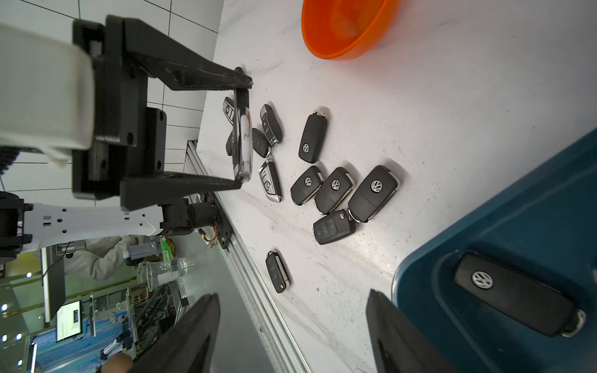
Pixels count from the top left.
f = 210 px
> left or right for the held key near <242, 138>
left
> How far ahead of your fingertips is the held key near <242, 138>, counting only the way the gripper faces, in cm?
9.8
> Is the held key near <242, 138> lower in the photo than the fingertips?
no
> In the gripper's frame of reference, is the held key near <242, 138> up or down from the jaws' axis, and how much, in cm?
4.6 up
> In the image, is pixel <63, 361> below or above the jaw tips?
below
